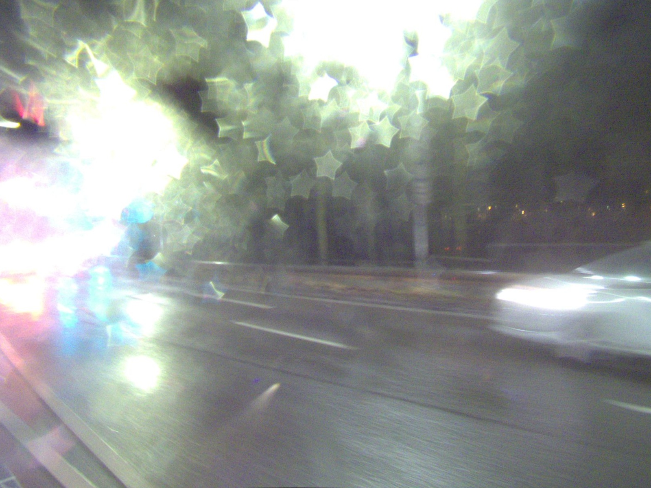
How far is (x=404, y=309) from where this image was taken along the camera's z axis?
923 cm

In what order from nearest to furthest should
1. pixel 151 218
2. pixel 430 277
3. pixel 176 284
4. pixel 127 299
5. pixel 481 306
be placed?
pixel 481 306
pixel 430 277
pixel 127 299
pixel 176 284
pixel 151 218

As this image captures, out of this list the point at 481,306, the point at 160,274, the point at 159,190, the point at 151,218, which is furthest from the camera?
the point at 151,218

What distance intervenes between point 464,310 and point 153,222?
2947 centimetres

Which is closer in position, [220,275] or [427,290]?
[427,290]

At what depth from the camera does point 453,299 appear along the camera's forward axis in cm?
893

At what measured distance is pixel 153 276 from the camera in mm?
19692

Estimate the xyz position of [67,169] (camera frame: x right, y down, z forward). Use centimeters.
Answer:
(-2368, -668, 3575)

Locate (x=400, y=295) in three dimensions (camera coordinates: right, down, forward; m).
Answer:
(1.79, 1.20, 9.87)

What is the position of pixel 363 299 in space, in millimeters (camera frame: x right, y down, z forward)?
(952, 1339, 10240)

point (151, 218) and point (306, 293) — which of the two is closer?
point (306, 293)

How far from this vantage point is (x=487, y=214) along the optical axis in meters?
13.2

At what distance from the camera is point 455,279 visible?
9210mm

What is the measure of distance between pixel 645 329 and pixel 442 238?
14789mm

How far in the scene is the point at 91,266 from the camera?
1307 inches

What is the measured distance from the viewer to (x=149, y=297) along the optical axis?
11582mm

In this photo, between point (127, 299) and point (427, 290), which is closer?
point (427, 290)

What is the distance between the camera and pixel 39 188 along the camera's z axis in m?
34.6

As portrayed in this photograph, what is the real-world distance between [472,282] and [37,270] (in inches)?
916

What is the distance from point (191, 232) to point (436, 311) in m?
24.1

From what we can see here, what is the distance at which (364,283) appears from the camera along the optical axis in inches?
492

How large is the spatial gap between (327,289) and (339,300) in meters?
0.95

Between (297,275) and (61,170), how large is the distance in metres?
33.3
